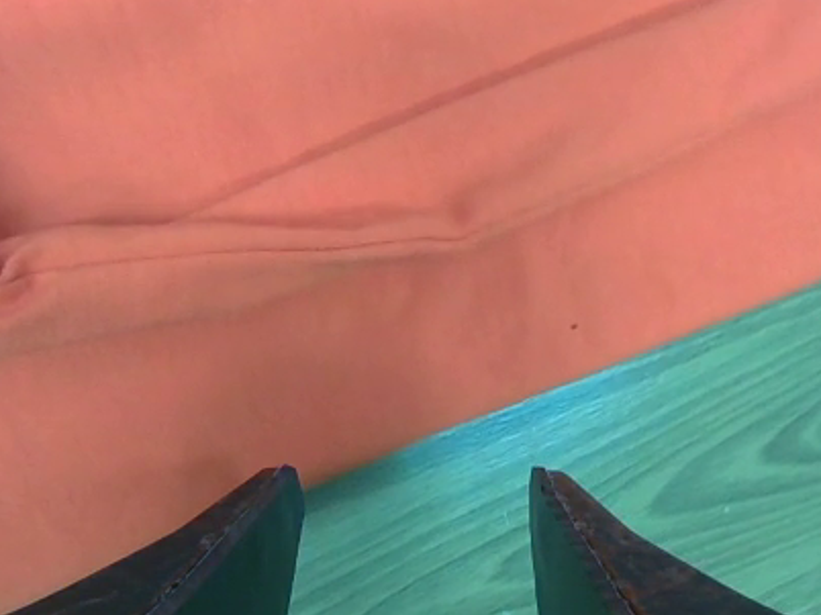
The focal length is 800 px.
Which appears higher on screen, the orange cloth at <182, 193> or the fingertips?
the orange cloth at <182, 193>
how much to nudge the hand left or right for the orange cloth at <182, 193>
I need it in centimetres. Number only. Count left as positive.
+4.4
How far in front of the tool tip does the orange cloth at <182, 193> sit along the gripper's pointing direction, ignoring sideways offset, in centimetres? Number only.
4.5
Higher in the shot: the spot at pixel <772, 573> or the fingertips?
the fingertips
